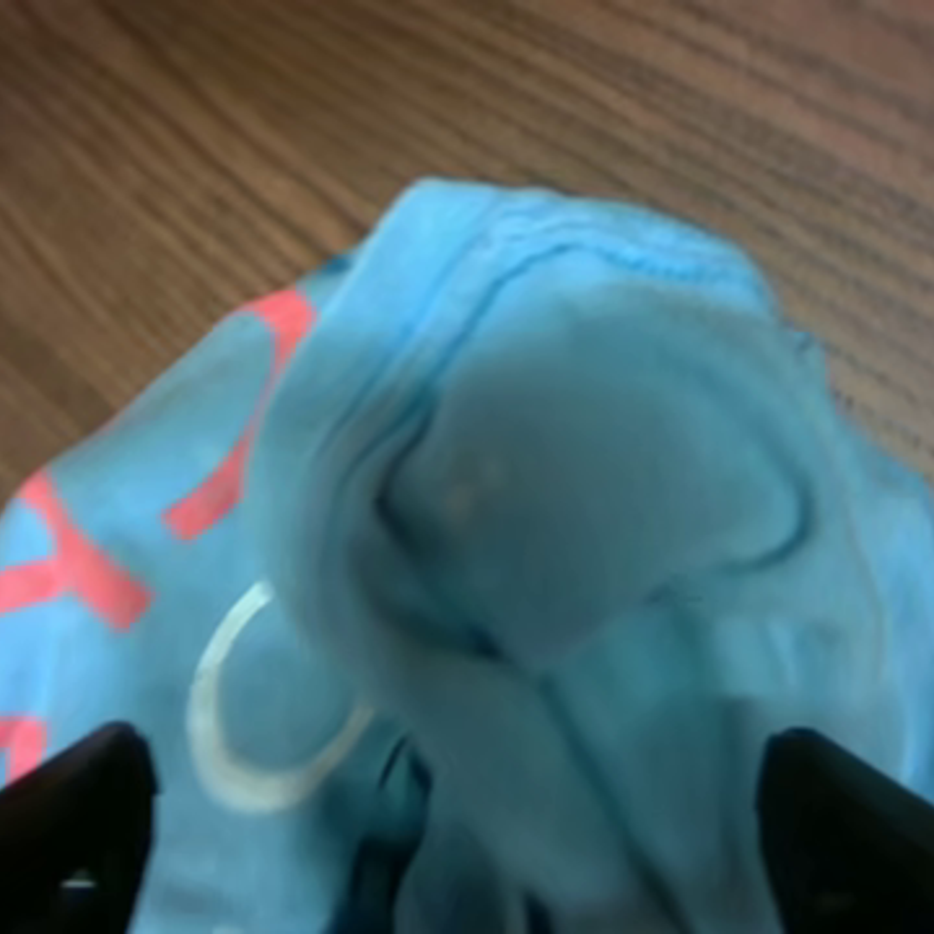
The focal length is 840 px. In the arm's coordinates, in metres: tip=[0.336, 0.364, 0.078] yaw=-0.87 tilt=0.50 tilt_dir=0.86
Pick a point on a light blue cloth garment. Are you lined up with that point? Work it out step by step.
Light blue cloth garment: pixel (574, 548)
Where the gripper would land: (464, 737)
Offset right in the picture ≈ 0.014 m
Offset up in the picture ≈ 0.025 m
Picture right, in the arm's axes = (cos(yaw), sin(yaw)) = (cos(-0.87), sin(-0.87)) = (0.645, -0.764)
Picture up, in the arm's axes = (-sin(yaw), cos(yaw)) = (0.764, 0.645)
Move = offset right · picture right + offset up · picture up = 0.014 · (0.645, -0.764) + 0.025 · (0.764, 0.645) = (0.028, 0.005) m
Target = tip + move = (0.336, 0.364) + (0.028, 0.005) = (0.364, 0.369) m
Length of the move = √(0.028² + 0.005²) = 0.028 m
Lined up (within 0.02 m)? 0.028 ≥ 0.02, so no
